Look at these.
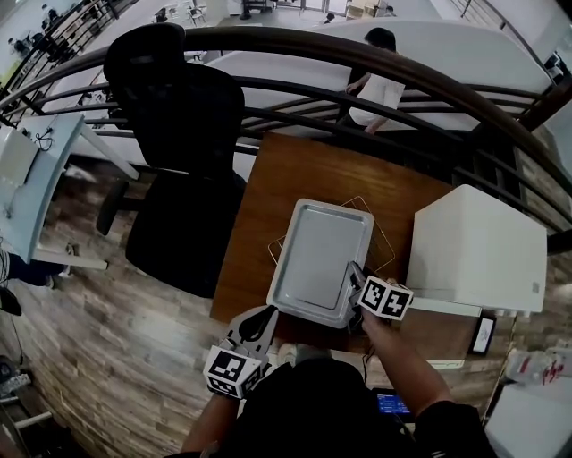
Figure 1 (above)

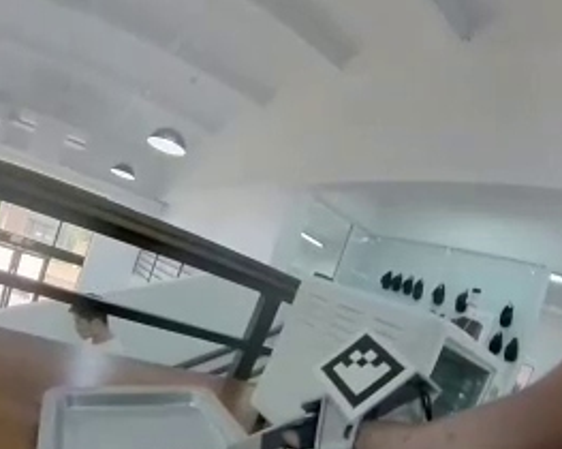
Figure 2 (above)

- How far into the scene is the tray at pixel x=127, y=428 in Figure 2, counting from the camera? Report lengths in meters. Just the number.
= 0.29
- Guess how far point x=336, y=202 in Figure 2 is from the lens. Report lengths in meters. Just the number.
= 4.59
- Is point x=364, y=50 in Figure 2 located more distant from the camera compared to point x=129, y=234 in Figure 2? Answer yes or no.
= Yes
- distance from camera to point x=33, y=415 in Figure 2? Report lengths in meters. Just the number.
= 0.23
